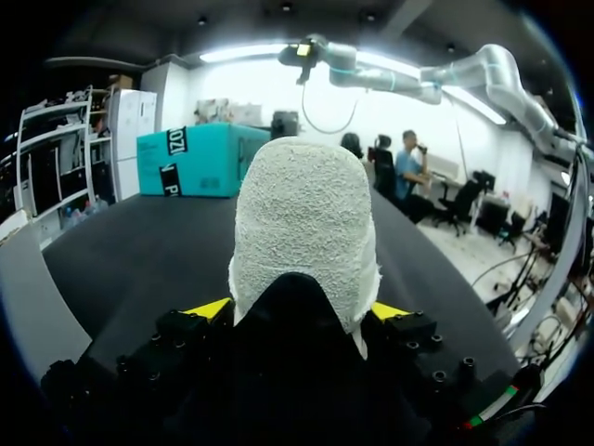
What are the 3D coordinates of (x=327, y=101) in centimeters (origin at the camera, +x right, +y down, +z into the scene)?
(45.0, -201.0, 261.8)

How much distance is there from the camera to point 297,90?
8.427ft

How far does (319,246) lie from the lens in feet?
0.256

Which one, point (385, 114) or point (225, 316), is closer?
point (225, 316)

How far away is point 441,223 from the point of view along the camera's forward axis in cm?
274.5

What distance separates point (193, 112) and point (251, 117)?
1347 mm

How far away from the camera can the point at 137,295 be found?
0.123 meters

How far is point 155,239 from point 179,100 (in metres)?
3.903

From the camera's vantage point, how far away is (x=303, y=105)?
260.8 centimetres

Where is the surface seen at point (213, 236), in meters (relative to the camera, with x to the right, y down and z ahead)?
(-0.111, 0.010, 0.238)

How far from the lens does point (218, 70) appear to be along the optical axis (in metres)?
2.505

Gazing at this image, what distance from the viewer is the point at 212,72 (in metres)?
2.525

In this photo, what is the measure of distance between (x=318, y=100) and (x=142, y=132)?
2.863 metres

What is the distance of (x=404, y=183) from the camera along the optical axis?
181.8cm

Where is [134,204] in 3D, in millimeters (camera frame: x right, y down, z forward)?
(-376, -54, 329)

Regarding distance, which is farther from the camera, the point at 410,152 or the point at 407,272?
the point at 410,152

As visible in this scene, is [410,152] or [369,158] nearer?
[410,152]

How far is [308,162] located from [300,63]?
0.555m

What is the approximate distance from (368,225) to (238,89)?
12.044ft

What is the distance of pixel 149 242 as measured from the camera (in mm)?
204

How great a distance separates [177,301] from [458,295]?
0.277 meters

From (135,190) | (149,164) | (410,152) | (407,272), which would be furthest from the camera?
(135,190)

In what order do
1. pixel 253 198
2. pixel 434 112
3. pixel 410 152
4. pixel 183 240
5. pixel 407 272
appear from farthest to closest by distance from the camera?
pixel 434 112, pixel 410 152, pixel 183 240, pixel 407 272, pixel 253 198
